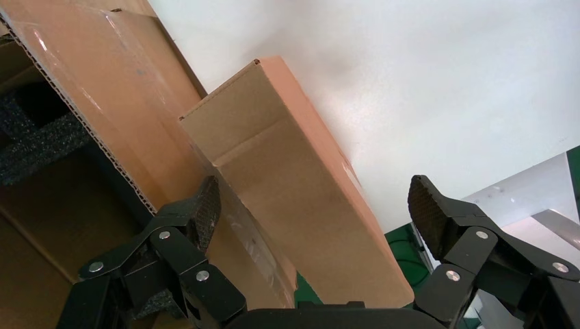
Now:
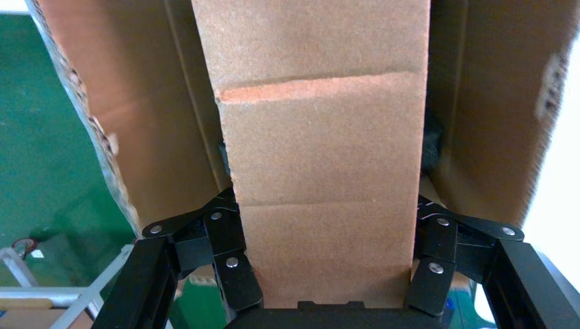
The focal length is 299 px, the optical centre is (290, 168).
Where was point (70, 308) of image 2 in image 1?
out of view
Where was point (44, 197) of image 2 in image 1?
out of view
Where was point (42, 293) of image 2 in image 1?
out of view
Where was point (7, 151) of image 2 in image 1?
out of view
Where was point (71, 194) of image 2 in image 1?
out of view
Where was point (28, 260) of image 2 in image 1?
out of view
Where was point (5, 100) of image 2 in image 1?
out of view
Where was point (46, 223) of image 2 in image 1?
out of view
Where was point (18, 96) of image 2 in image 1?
out of view
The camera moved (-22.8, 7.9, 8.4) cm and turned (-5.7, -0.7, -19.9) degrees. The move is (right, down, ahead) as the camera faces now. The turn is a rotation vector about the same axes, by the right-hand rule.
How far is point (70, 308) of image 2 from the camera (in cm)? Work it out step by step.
In image 1: out of view, so can't triangulate
Estimated depth ≈ 87.4 cm
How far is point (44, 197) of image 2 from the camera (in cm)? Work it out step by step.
In image 1: out of view, so can't triangulate
Estimated depth ≈ 116.3 cm
